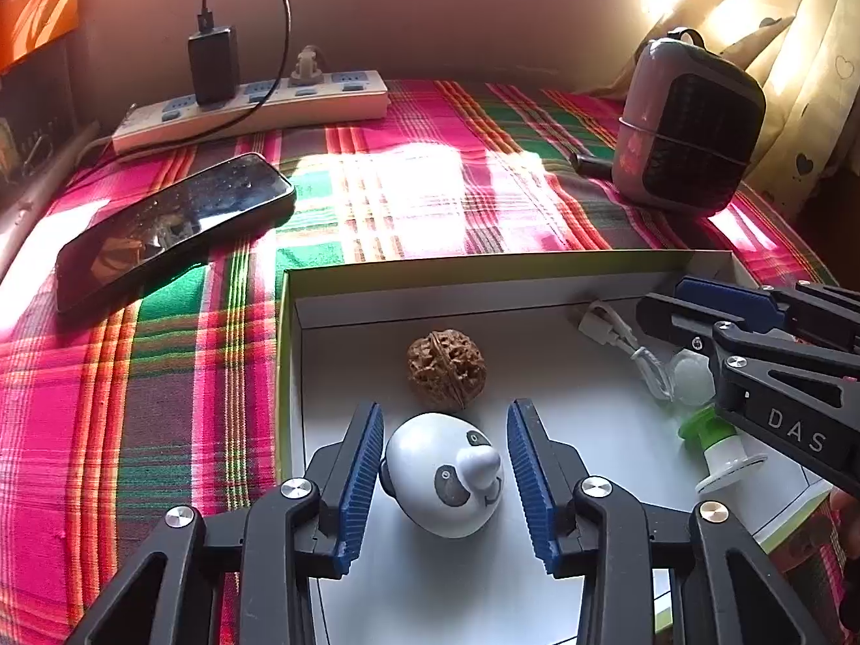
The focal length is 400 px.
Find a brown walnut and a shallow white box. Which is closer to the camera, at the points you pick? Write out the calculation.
Brown walnut: pixel (445, 368), depth ≈ 13.6 cm
Shallow white box: pixel (483, 297), depth ≈ 17.4 cm
Depths: 13.6 < 17.4
Closer to the camera: brown walnut
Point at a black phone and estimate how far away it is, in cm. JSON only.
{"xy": [177, 225], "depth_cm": 18.7}
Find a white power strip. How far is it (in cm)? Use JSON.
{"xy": [296, 111], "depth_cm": 29.0}
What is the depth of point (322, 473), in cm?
8.4
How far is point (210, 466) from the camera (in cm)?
12.3
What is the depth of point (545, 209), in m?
0.251
